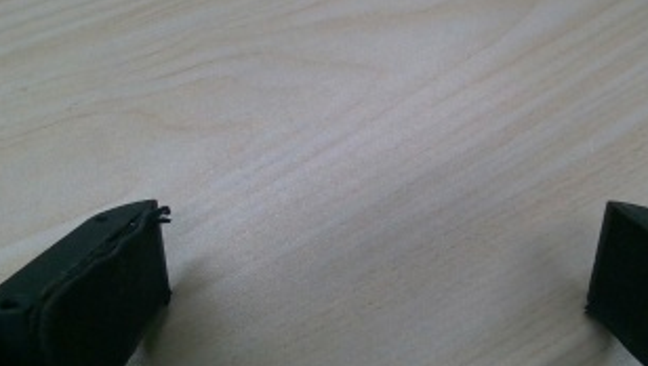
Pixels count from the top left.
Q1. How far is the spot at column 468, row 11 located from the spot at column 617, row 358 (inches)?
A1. 4 inches

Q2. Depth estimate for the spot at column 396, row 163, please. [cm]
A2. 12 centimetres

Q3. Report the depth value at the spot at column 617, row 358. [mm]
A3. 95 millimetres

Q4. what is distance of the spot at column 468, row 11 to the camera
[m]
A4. 0.14 metres

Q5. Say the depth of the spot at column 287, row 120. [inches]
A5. 5 inches

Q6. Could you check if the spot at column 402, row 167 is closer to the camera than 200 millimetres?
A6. Yes

